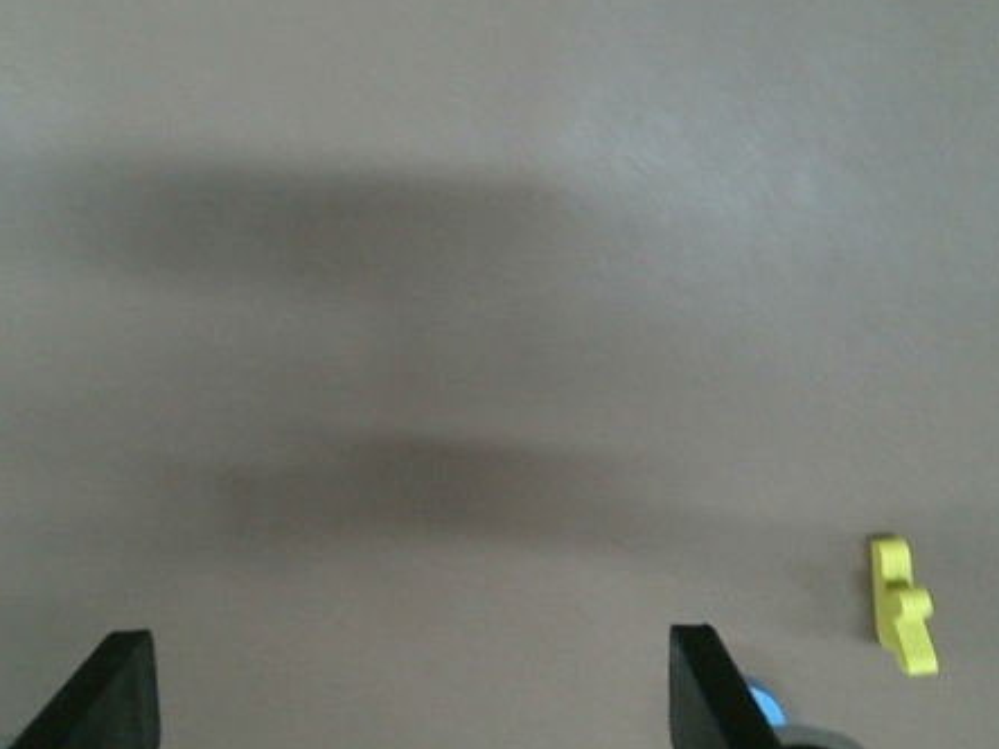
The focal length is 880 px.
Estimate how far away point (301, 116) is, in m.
0.252
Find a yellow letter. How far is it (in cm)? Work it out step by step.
Position in the image: (903, 603)
Opposite edges: (895, 536), (909, 675)
Apparent span = √((909 - 895)² + (675 - 536)²) = 140 px
Actual span ≈ 3.9 cm
Distance from the camera = focal length × actual span / apparent span = 880 × 3.9 / 140 = 24.5 cm
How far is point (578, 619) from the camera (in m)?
0.270
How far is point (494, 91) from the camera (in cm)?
24.8
